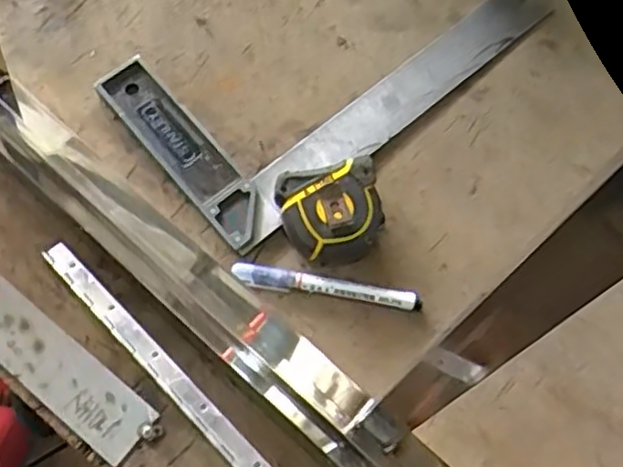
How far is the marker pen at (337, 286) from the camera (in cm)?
50.9
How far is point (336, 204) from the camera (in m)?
0.497
